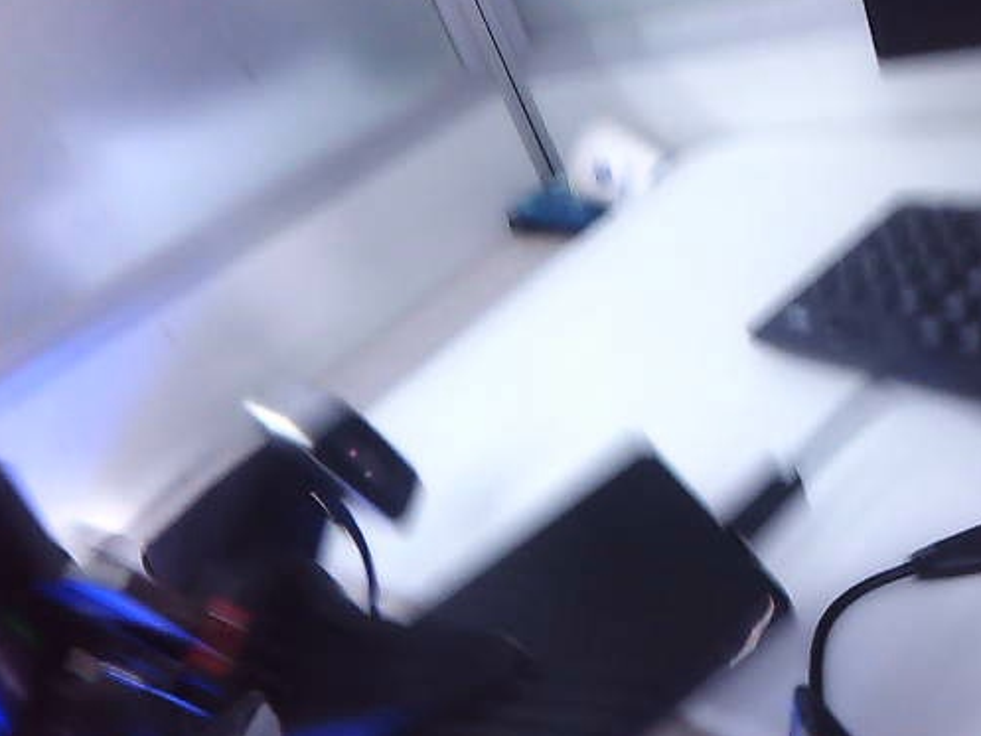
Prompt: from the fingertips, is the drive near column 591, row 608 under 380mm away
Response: Yes

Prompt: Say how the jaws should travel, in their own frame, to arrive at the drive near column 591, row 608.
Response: Left 2mm, down 110mm, forward 113mm

